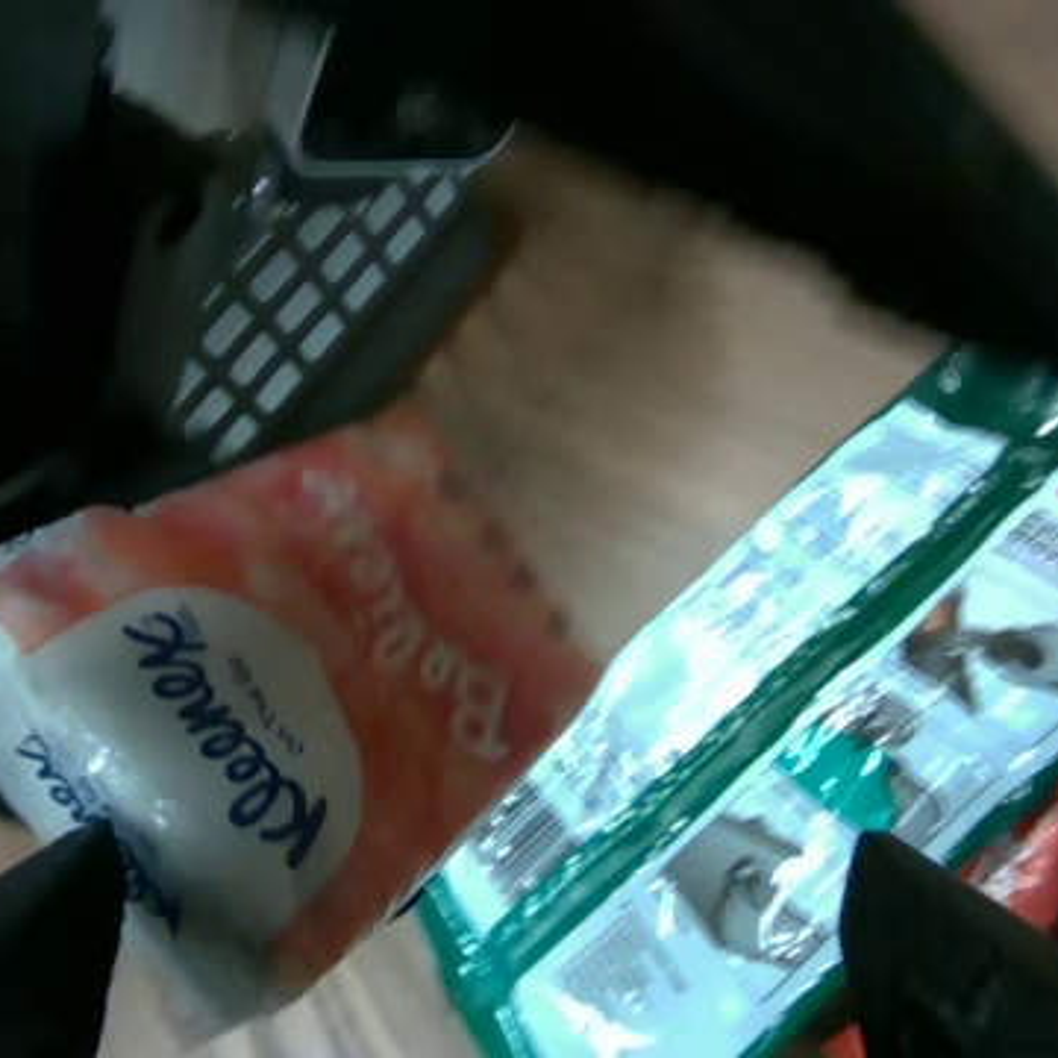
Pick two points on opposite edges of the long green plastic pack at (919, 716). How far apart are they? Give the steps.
True size: about 12.8 cm
Edges: (752, 527), (1012, 822)
Size in pixels = sqrt((1012 - 752)^2 + (822 - 527)^2) = 393 px
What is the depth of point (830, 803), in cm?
27.4
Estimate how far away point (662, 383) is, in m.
0.431
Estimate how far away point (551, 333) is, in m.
0.495
